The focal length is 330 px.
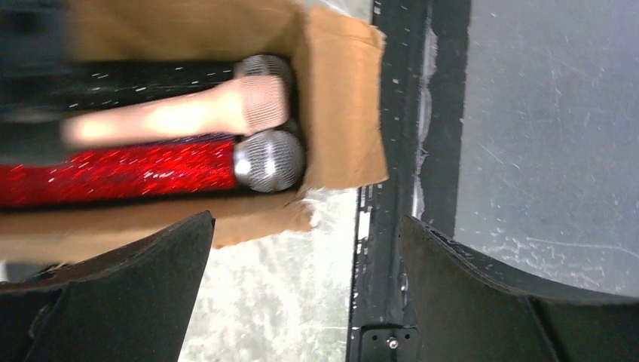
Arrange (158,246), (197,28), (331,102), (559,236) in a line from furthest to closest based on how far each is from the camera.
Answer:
1. (559,236)
2. (197,28)
3. (331,102)
4. (158,246)

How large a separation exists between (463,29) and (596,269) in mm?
361

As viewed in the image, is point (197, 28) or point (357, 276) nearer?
point (197, 28)

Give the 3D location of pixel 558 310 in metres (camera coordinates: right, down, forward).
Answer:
(0.038, 0.020, 0.052)

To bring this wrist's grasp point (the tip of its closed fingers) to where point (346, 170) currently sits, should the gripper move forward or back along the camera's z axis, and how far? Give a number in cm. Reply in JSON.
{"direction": "forward", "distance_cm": 7.9}

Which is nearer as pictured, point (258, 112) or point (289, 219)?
point (289, 219)

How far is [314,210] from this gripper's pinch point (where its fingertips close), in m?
0.207

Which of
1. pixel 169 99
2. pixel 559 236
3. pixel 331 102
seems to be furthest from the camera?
pixel 559 236

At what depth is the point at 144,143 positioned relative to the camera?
0.274m

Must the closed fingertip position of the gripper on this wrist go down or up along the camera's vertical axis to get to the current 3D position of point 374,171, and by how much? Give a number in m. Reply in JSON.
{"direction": "up", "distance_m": 0.026}

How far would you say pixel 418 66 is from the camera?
1.195 feet

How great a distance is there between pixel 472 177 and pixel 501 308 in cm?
35.0

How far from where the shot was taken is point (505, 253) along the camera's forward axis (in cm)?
40.1

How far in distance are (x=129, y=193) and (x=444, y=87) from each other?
1.099ft

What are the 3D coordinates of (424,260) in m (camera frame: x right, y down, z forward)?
(0.038, 0.027, 0.115)

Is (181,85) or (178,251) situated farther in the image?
(181,85)

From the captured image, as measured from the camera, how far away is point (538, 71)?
39.2 centimetres

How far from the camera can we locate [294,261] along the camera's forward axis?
356 mm

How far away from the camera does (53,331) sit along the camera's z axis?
60mm

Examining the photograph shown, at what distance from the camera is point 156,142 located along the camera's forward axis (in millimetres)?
273

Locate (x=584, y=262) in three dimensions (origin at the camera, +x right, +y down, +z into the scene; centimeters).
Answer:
(35.1, 10.4, 42.5)

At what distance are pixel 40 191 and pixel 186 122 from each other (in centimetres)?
11.8

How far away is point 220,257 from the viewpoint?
34.1 centimetres

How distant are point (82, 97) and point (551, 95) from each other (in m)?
0.507

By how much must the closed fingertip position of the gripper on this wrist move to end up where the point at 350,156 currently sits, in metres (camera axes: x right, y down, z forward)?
(0.029, -0.036, 0.081)

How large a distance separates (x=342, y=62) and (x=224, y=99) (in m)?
0.094

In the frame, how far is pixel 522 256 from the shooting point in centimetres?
40.6
